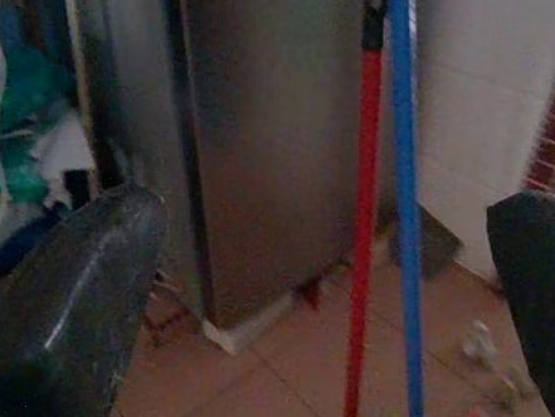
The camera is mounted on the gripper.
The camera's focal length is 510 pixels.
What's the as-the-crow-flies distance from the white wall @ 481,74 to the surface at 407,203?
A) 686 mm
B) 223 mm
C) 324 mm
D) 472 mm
A
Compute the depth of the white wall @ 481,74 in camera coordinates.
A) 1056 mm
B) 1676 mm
A
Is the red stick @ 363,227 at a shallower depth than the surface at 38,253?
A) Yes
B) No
B
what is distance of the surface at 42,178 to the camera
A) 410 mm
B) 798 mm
B
